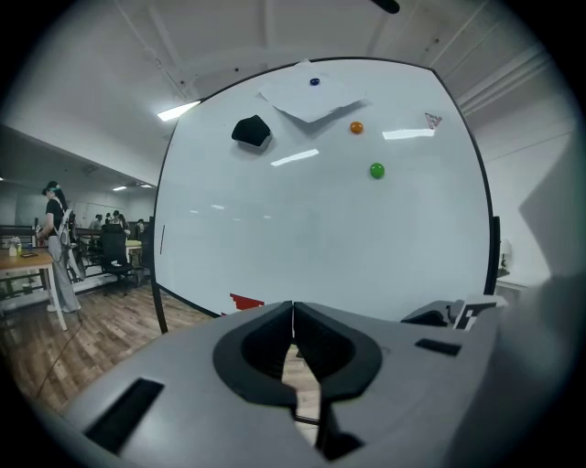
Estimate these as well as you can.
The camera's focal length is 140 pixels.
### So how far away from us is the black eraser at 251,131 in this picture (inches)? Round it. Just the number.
12

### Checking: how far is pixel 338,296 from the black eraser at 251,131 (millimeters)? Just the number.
440

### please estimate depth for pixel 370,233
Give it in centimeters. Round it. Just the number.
25

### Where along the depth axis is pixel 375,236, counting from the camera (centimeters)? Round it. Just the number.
25

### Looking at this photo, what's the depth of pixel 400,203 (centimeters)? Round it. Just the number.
24

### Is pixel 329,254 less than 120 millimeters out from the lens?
no

